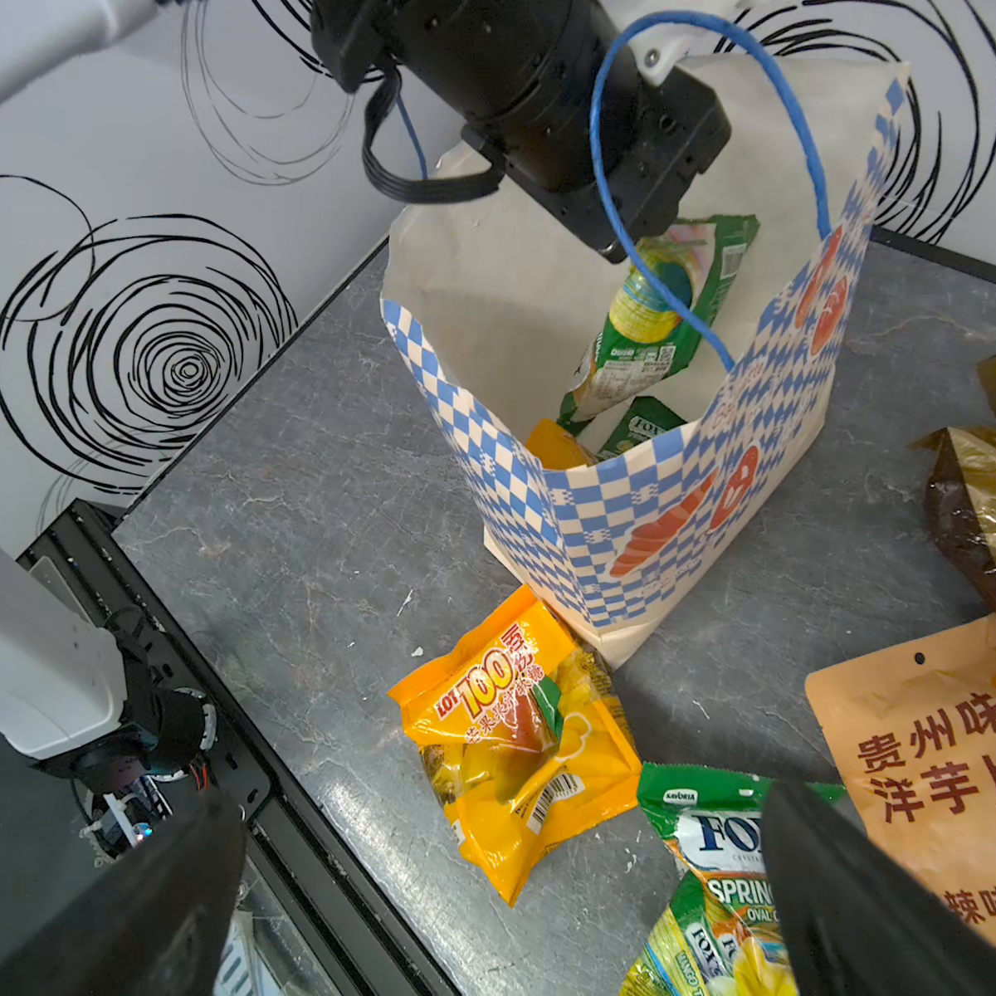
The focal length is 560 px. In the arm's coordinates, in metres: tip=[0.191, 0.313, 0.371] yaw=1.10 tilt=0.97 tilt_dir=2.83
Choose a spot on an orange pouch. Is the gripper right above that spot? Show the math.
Orange pouch: pixel (514, 724)
Where the gripper would land: (598, 810)
Error right in the image: about -0.052 m
Error up in the image: about 0.049 m
Image right, in the arm's axes = (cos(yaw), sin(yaw)) = (cos(1.10), sin(1.10)) = (0.454, 0.891)
Image up, in the arm's axes = (-sin(yaw), cos(yaw)) = (-0.891, 0.454)
Move = error right * image right + error up * image up = -0.052 * (0.454, 0.891) + 0.049 * (-0.891, 0.454) = (-0.067, -0.024) m
Goal = tip + move = (0.191, 0.313) + (-0.067, -0.024) = (0.124, 0.289) m
Length of the move = sqrt((-0.067)^2 + (-0.024)^2) = 0.071 m
Lined up (within 0.02 m)? 0.071 >= 0.02, so no
